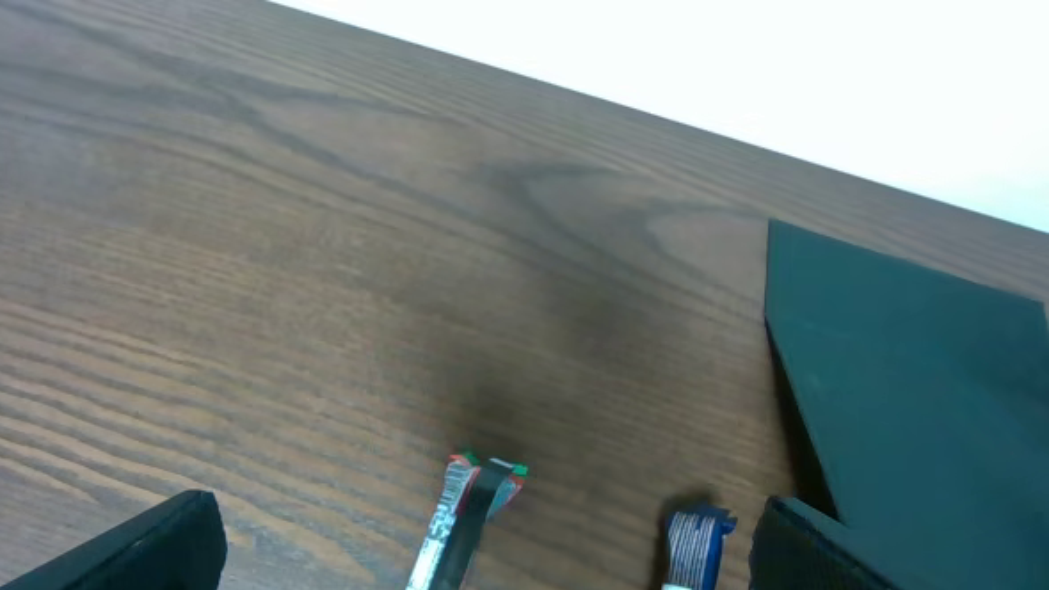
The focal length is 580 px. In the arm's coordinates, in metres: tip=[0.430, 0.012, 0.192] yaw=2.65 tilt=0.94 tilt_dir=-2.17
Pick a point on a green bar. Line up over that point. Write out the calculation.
Green bar: pixel (450, 555)
Going straight down, the gripper lands at: (419, 579)
Offset right in the image: about 0.013 m
Offset up in the image: about 0.009 m
Image right, in the arm's axes = (cos(yaw), sin(yaw)) = (cos(2.65), sin(2.65)) = (-0.882, 0.472)
Image up, in the arm's axes = (-sin(yaw), cos(yaw)) = (-0.472, -0.882)
Move = offset right * image right + offset up * image up = 0.013 * (-0.882, 0.472) + 0.009 * (-0.472, -0.882) = (-0.016, -0.002) m
Goal = tip + move = (0.430, 0.012) + (-0.016, -0.002) = (0.414, 0.010) m
Length of the move = sqrt((-0.016)^2 + (-0.002)^2) = 0.016 m
Lined up before the move (within 0.02 m)? 0.016 < 0.02, so yes
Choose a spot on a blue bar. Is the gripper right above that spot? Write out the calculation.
Blue bar: pixel (688, 578)
Going straight down, the gripper lands at: (419, 579)
Offset right in the image: about 0.122 m
Offset up in the image: about 0.002 m
Image right, in the arm's axes = (cos(yaw), sin(yaw)) = (cos(2.65), sin(2.65)) = (-0.882, 0.472)
Image up, in the arm's axes = (-sin(yaw), cos(yaw)) = (-0.472, -0.882)
Move = offset right * image right + offset up * image up = 0.122 * (-0.882, 0.472) + 0.002 * (-0.472, -0.882) = (-0.109, 0.056) m
Goal = tip + move = (0.430, 0.012) + (-0.109, 0.056) = (0.321, 0.068) m
Length of the move = sqrt((-0.109)^2 + 0.056^2) = 0.123 m
Lined up (within 0.02 m)? 0.123 >= 0.02, so no
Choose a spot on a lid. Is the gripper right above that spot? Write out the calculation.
Lid: pixel (927, 391)
Going straight down, the gripper lands at: (419, 579)
Offset right in the image: about 0.301 m
Offset up in the image: about 0.108 m
Image right, in the arm's axes = (cos(yaw), sin(yaw)) = (cos(2.65), sin(2.65)) = (-0.882, 0.472)
Image up, in the arm's axes = (-sin(yaw), cos(yaw)) = (-0.472, -0.882)
Move = offset right * image right + offset up * image up = 0.301 * (-0.882, 0.472) + 0.108 * (-0.472, -0.882) = (-0.316, 0.047) m
Goal = tip + move = (0.430, 0.012) + (-0.316, 0.047) = (0.114, 0.059) m
Length of the move = sqrt((-0.316)^2 + 0.047^2) = 0.319 m
Lined up (within 0.02 m)? 0.319 >= 0.02, so no
